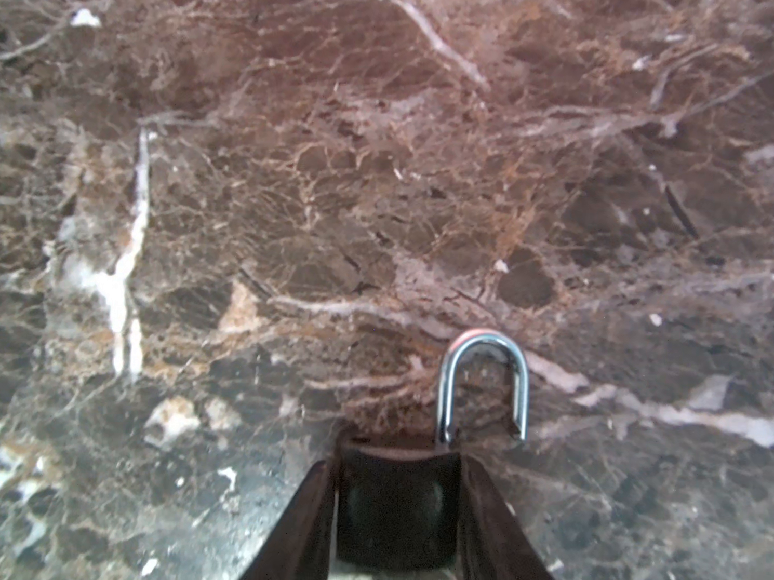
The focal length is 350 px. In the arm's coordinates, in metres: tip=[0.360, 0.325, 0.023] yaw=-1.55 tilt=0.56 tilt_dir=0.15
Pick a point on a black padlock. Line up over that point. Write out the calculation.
Black padlock: at (392, 508)
Going straight down, the gripper lands at: (389, 479)
Offset right in the picture ≈ 0.001 m
Offset up in the picture ≈ -0.003 m
Picture right, in the arm's axes = (cos(yaw), sin(yaw)) = (cos(-1.55), sin(-1.55)) = (0.021, -1.000)
Picture up, in the arm's axes = (-sin(yaw), cos(yaw)) = (1.000, 0.021)
Move = offset right × picture right + offset up × picture up = 0.001 × (0.021, -1.000) + (-0.003) × (1.000, 0.021) = (-0.003, -0.001) m
New position = tip + move = (0.360, 0.325) + (-0.003, -0.001) = (0.357, 0.324) m
Distance to move = √((-0.003)² + (-0.001)²) = 0.003 m
Lined up already (within 0.02 m)? 0.003 < 0.02, so yes
